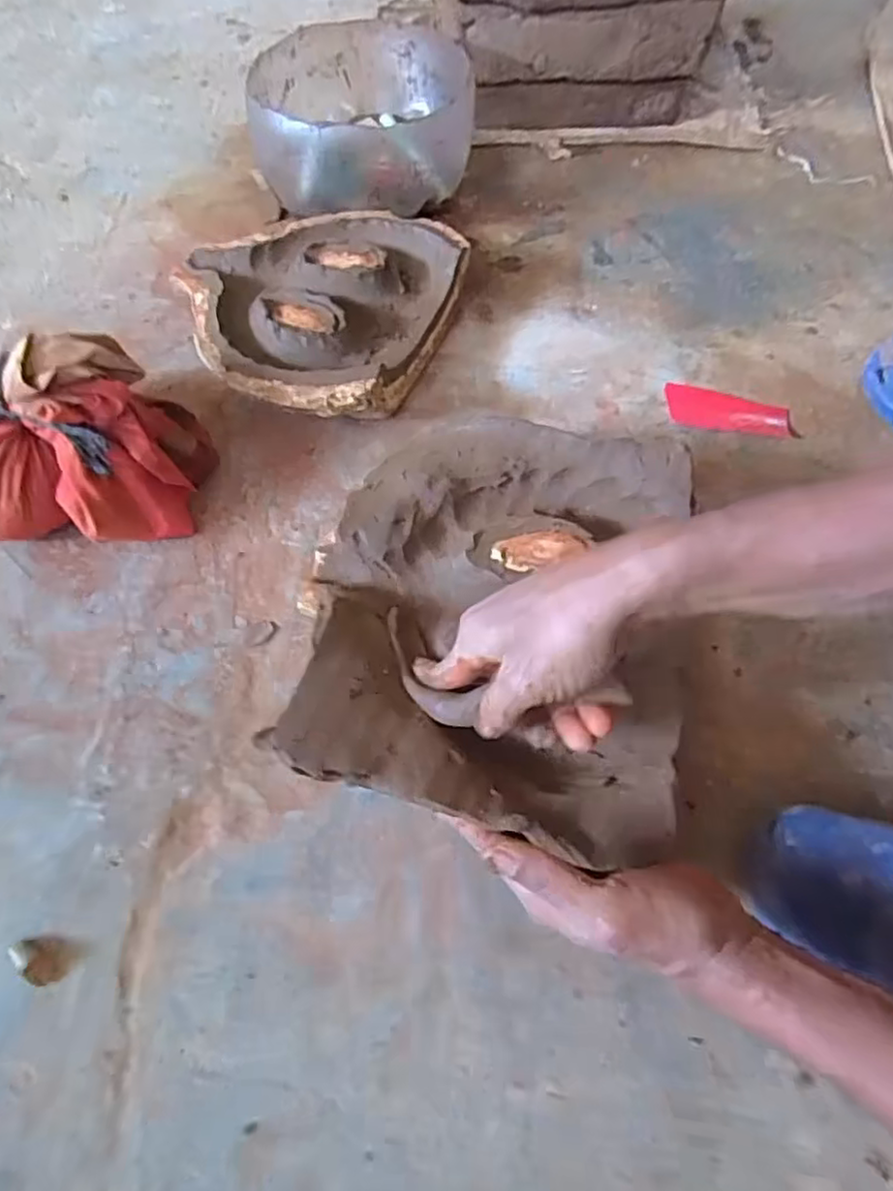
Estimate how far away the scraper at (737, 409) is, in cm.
59.6
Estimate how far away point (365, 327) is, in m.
0.62
